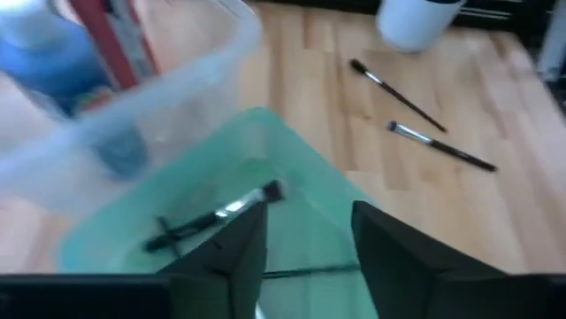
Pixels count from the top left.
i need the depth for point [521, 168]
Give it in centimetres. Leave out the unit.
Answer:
34.7
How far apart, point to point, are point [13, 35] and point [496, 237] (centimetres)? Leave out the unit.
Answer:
42.1
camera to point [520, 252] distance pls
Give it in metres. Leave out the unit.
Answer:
0.294
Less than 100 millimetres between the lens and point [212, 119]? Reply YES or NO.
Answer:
NO
